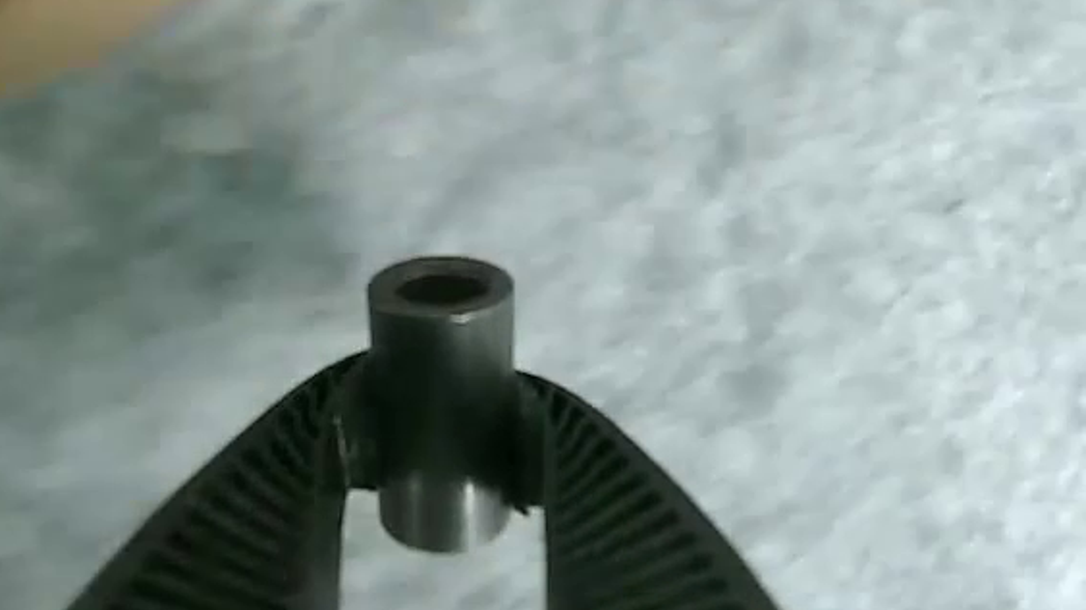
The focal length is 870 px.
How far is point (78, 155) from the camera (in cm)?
16.8
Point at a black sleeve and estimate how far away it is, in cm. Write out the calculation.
Location: (440, 327)
Opposite edges: (417, 259), (450, 553)
Size in pixels = √((450 − 417)² + (553 − 259)²) = 296 px
Actual size ≈ 3.9 cm
Distance = focal length × actual size ÷ size in pixels = 870 × 3.9 ÷ 296 = 11.5 cm
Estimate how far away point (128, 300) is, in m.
0.176
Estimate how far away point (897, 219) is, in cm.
16.2
